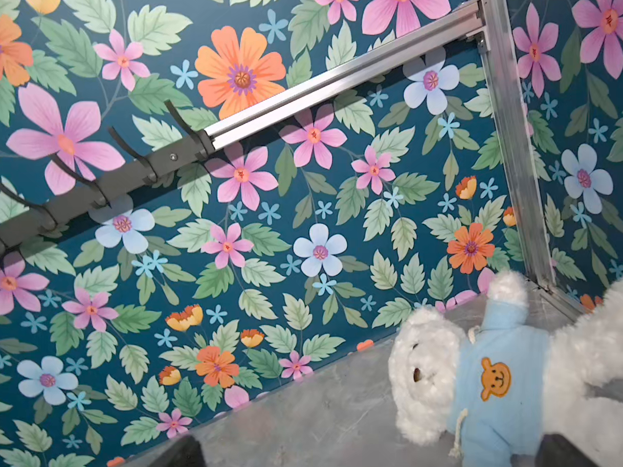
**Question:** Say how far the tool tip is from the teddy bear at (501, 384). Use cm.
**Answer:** approximately 29.2 cm

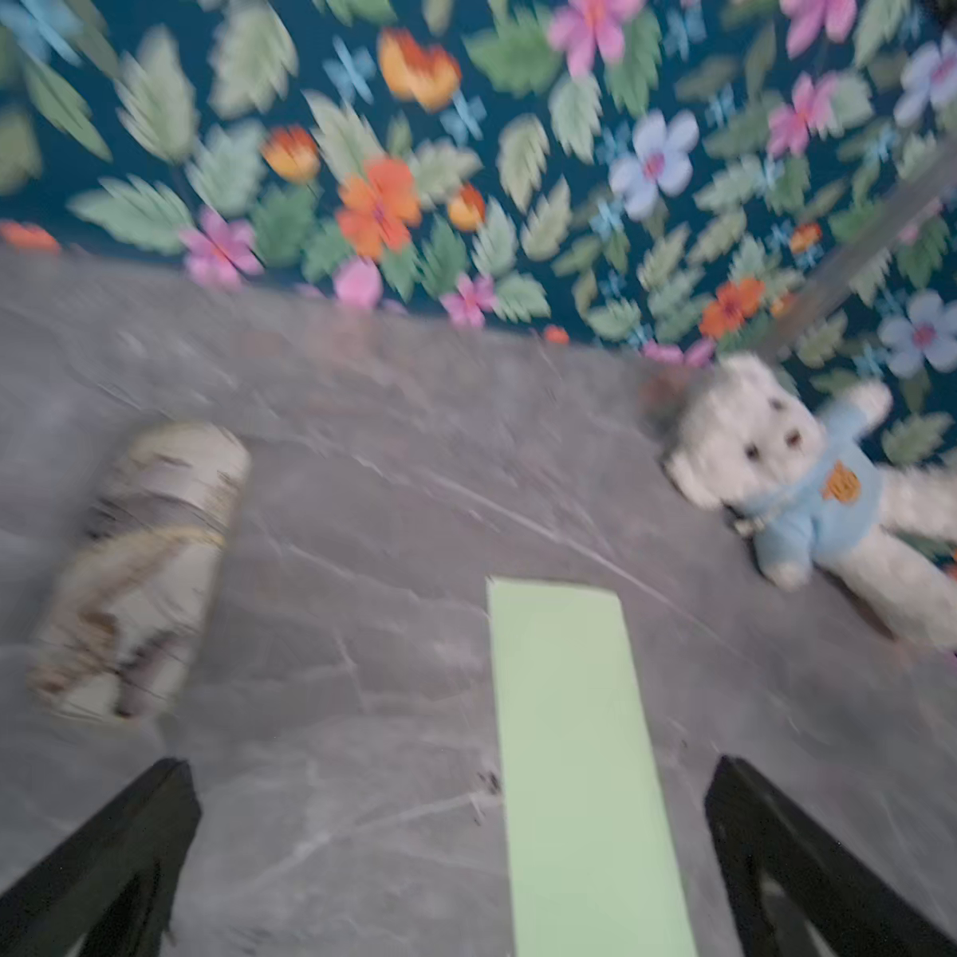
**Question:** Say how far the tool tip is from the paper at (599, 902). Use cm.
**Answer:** approximately 25.5 cm

